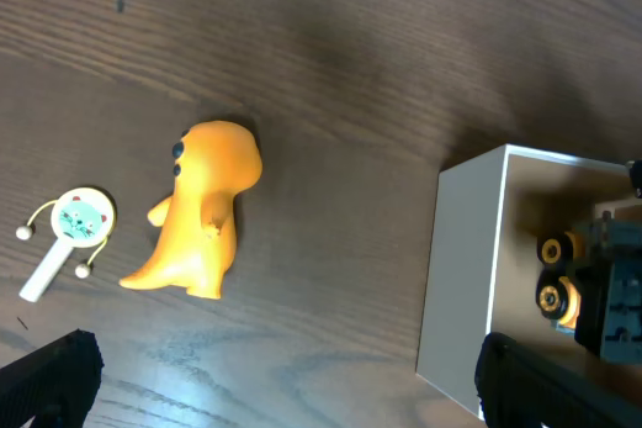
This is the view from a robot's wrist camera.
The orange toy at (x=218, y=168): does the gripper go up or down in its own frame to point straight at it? down
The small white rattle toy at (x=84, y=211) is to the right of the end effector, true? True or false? false
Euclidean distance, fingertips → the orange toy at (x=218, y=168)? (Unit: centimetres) 21.8
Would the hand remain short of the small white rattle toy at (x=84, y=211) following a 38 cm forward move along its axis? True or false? false
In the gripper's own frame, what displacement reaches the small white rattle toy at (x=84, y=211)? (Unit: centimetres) 16.8 left, 7.5 down, 23.1 forward
